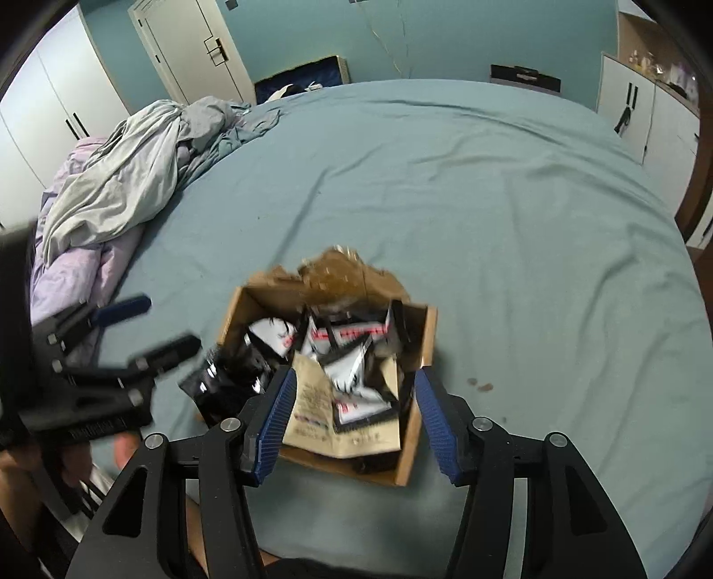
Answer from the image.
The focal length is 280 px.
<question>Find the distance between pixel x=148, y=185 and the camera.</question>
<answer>About 46.7 cm</answer>
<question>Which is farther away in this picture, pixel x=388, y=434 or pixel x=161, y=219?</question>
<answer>Pixel x=161, y=219</answer>
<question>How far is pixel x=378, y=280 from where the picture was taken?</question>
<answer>About 18.9 cm</answer>
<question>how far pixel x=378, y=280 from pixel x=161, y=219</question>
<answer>About 60.3 cm</answer>
